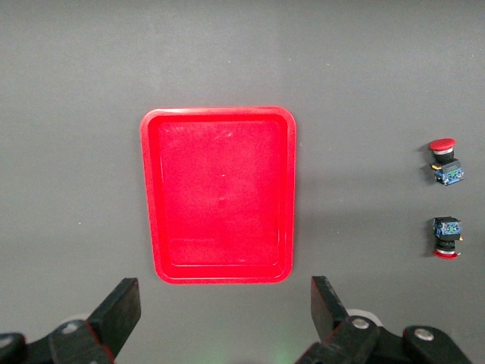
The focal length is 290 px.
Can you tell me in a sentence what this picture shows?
An empty red tray lies on a grey surface, with two small red, black and blue objects to its right and dark gripper fingers at the bottom edge.
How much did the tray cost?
I can't tell its price from a photo.
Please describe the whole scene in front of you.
I'm looking down at a plain grey surface with an empty red rectangular tray near the middle. Off to the right are two small objects, each with a red round end, a black middle and a blue part. The black fingers of a gripper reach in from the bottom of the view.
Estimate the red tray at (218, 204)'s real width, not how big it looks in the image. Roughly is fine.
The red tray at (218, 204) is roughly 270 millimeters across.
